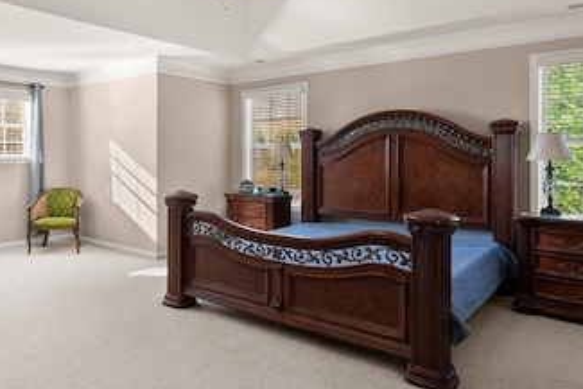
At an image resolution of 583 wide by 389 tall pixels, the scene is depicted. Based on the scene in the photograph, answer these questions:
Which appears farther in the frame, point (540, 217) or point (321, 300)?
point (540, 217)

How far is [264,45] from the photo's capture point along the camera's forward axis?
546 cm

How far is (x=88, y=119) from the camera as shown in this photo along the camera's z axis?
20.9 ft

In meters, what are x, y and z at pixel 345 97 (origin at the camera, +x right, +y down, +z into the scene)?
(0.56, -1.12, 5.72)

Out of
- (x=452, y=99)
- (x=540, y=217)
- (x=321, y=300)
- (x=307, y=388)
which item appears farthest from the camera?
(x=452, y=99)

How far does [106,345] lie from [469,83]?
4018 millimetres

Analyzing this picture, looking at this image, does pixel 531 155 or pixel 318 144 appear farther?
pixel 318 144

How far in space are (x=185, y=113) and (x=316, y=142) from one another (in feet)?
5.50

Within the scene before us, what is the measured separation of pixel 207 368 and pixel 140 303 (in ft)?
4.42

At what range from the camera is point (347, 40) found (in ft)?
16.7

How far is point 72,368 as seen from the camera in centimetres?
277

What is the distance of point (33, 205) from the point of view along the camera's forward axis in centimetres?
578

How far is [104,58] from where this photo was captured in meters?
5.41

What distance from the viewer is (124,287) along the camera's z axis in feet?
14.7

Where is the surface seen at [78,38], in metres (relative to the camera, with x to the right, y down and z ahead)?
(-2.09, -1.53, 4.40)

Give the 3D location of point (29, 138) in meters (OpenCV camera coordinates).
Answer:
(-3.53, -0.74, 6.02)

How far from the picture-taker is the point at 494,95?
4.94m

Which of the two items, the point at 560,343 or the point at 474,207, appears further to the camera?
the point at 474,207

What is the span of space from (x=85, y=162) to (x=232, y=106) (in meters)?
2.21

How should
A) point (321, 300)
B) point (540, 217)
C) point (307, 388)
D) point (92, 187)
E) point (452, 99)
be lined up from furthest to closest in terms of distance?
point (92, 187) > point (452, 99) > point (540, 217) > point (321, 300) > point (307, 388)

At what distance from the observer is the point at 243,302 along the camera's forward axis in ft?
12.1

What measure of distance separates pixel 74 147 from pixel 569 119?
576cm

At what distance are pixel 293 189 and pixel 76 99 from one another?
334 centimetres
